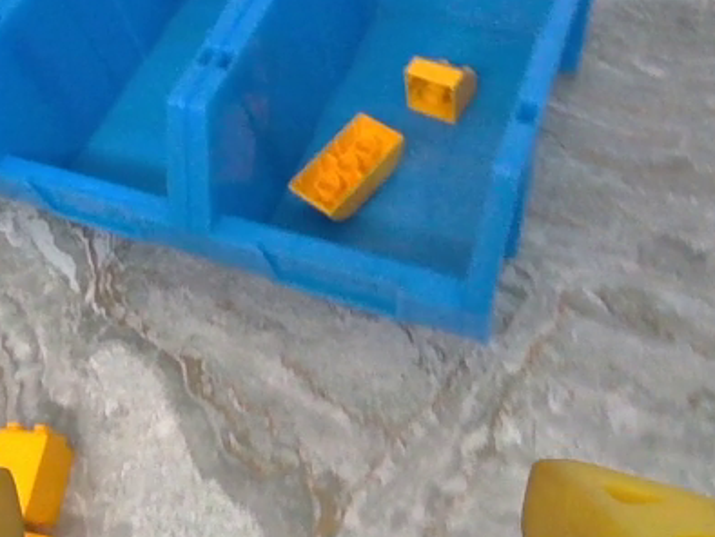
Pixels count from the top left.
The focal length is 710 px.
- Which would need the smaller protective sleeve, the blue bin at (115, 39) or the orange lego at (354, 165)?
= the orange lego
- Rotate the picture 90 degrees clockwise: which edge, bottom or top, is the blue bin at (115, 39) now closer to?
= top
